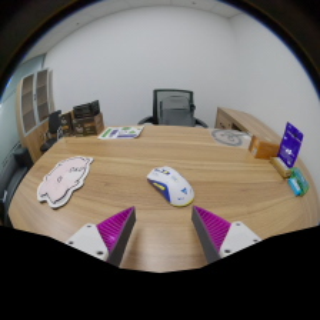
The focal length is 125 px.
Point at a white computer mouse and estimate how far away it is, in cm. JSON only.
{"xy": [170, 185], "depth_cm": 25.5}
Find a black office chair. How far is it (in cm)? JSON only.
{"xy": [174, 106], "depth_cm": 110.7}
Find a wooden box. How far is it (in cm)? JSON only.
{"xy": [265, 146], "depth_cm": 35.5}
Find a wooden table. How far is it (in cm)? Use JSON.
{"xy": [136, 157], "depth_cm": 39.4}
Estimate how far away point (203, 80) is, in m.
1.306
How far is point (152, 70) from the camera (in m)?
1.304
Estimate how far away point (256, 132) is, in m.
0.636
